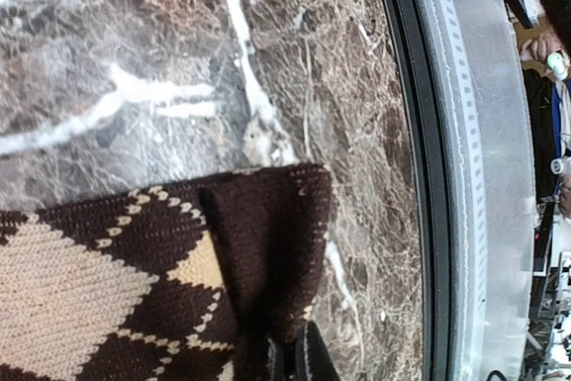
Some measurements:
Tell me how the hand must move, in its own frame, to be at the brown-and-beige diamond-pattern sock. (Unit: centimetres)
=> left: 3.7, up: 3.0, back: 1.3
